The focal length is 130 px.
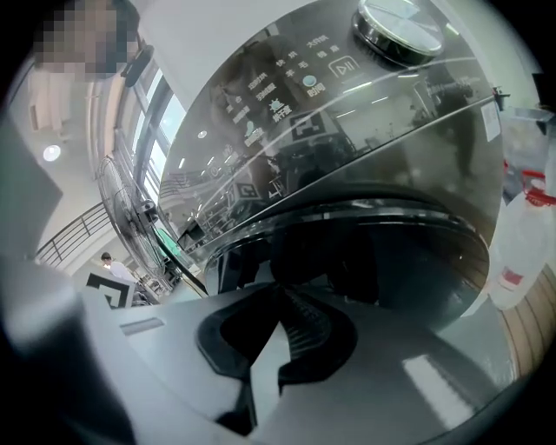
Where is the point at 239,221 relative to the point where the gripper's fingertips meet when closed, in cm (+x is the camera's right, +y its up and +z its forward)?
(-3.7, 5.1, 3.3)

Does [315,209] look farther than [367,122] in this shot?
Yes

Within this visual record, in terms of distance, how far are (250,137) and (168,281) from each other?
4718 millimetres

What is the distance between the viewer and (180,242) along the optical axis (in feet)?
0.86

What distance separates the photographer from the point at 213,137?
0.10 metres

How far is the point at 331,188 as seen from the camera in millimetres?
92

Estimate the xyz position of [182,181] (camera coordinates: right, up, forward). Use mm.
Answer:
(-126, 50, 144)

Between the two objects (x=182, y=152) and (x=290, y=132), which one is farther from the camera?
(x=182, y=152)

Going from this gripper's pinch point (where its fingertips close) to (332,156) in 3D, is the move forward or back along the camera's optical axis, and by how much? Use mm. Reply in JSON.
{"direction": "back", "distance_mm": 26}

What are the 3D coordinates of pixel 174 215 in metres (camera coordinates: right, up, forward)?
(-0.191, 0.008, 0.201)

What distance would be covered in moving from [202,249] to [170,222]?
98 mm

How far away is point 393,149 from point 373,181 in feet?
0.09

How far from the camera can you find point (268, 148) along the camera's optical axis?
9.1cm

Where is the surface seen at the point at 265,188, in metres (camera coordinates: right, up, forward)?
(-0.012, 0.026, 0.109)

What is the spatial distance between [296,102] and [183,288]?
361.6 cm

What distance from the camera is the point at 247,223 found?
5.47 inches

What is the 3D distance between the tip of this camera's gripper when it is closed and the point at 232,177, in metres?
0.10

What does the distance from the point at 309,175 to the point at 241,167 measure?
0.06 metres

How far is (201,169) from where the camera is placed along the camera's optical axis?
12.3 centimetres

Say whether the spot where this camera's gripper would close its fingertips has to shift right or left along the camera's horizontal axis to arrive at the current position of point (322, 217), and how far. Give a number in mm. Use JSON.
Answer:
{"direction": "right", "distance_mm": 42}

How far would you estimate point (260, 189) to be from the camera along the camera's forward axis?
111 mm

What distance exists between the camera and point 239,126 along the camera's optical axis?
0.293ft

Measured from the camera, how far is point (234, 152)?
0.10 metres

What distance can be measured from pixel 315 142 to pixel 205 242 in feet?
0.69

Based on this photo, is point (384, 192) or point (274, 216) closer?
point (384, 192)
